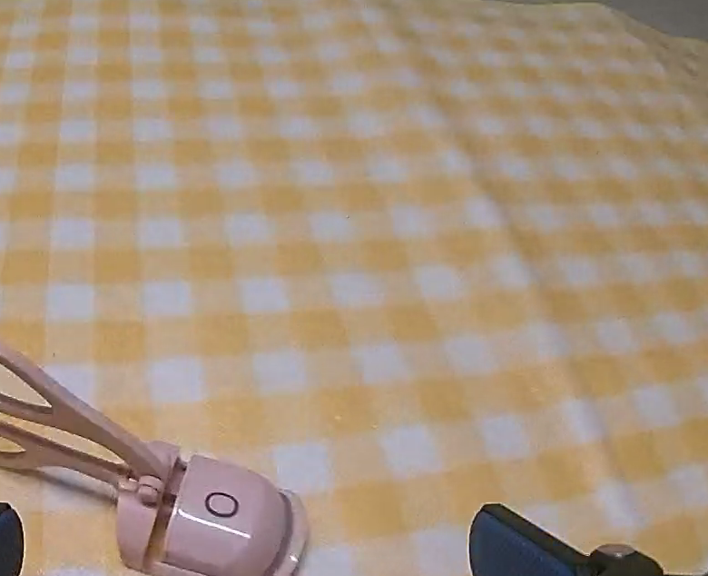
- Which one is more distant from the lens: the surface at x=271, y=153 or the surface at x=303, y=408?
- The surface at x=271, y=153.
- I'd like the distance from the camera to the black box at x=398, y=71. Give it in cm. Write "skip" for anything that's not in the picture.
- skip
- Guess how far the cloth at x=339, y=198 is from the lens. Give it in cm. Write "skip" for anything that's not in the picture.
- Approx. 32.5 cm.
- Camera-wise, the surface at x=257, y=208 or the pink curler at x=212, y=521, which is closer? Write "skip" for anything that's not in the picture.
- The pink curler at x=212, y=521.
